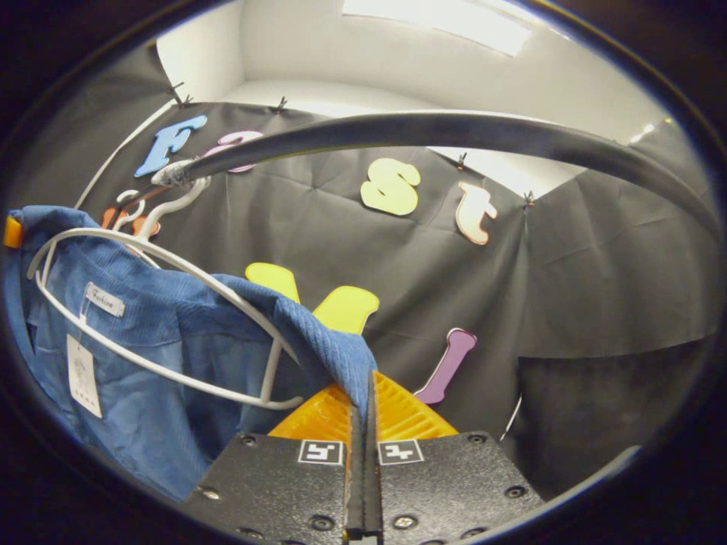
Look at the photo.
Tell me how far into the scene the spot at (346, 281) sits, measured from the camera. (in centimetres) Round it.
~62 centimetres

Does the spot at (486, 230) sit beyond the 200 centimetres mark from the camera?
No

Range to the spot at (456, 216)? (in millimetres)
~802 millimetres

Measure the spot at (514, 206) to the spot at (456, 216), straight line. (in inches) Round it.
~17 inches

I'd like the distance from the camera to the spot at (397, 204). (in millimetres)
~742 millimetres

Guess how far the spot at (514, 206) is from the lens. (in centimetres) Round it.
~95 centimetres

